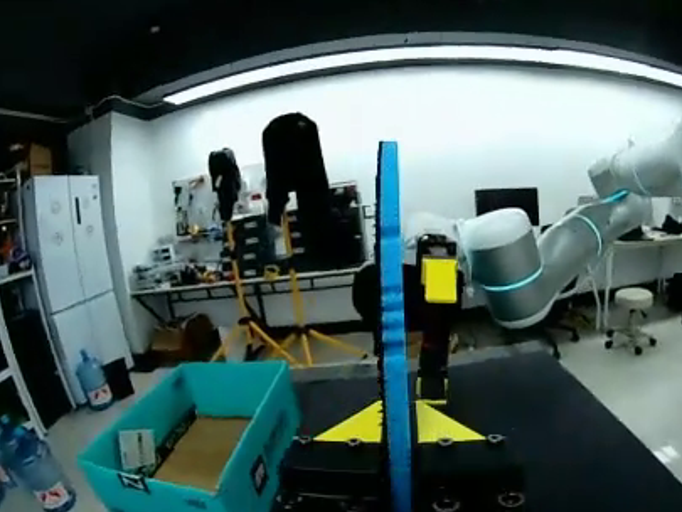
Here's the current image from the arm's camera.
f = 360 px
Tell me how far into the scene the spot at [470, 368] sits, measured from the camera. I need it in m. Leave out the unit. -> 0.887
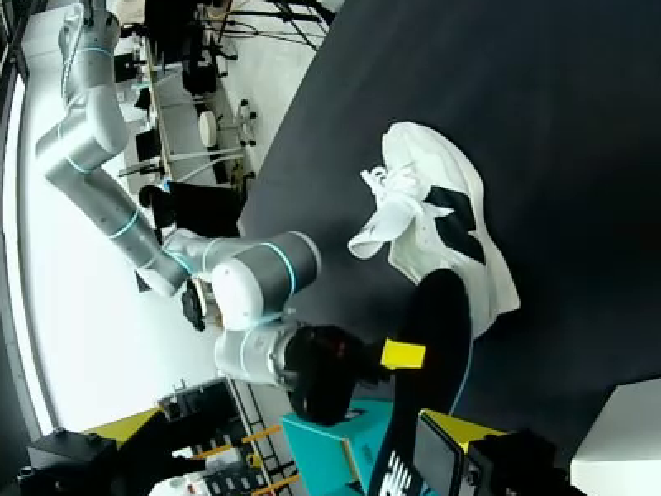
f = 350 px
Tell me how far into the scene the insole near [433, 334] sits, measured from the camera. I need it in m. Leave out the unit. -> 0.314
